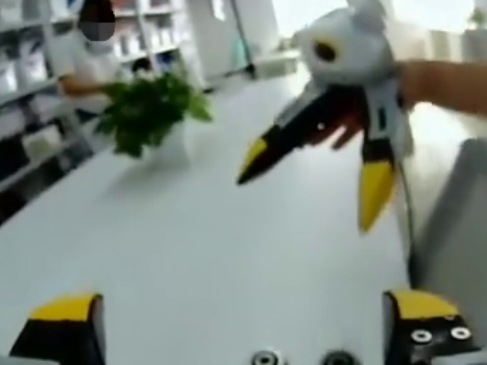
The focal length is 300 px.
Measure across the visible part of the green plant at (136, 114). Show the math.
Real size ≈ 30.1 cm
Edges: (102, 132), (192, 86)
Size in the image = √((192 - 102)² + (132 - 86)²) = 101 px
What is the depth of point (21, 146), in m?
1.840
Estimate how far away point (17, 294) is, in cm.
46.3
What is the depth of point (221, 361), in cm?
29.3
